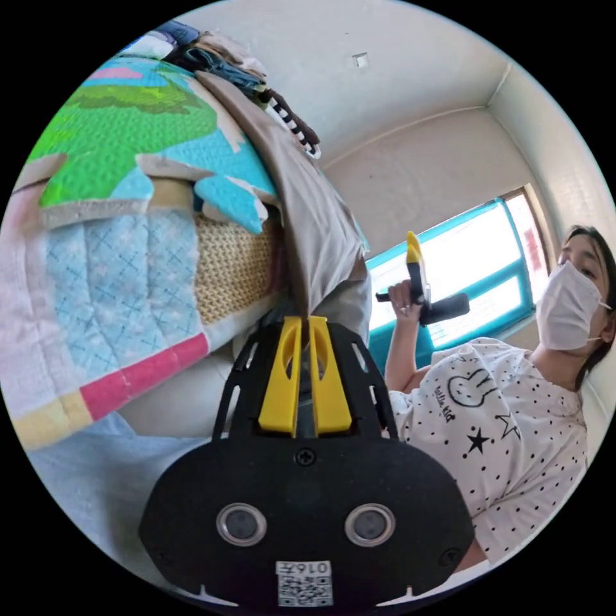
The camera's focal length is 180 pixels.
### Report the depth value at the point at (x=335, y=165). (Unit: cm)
150.4

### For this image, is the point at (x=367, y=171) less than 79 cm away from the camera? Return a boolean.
false

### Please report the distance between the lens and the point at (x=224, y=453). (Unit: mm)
44

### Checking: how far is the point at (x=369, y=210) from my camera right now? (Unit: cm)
161.2

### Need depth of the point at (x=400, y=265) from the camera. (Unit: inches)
75.4

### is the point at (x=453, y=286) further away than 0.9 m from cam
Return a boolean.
true

